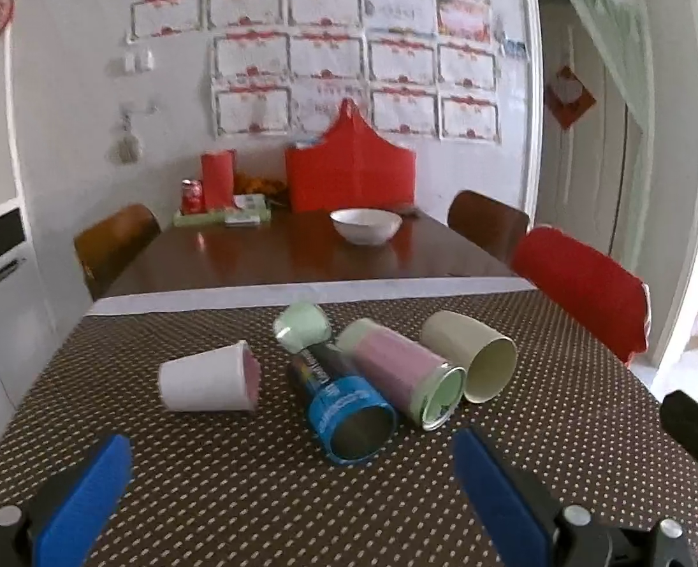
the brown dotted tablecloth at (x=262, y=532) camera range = 252 mm
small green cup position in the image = (x=301, y=327)
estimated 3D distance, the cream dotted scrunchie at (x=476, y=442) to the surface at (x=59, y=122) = Cream dotted scrunchie not visible
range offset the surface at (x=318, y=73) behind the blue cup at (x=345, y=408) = 957 mm
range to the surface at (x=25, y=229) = 1180 mm
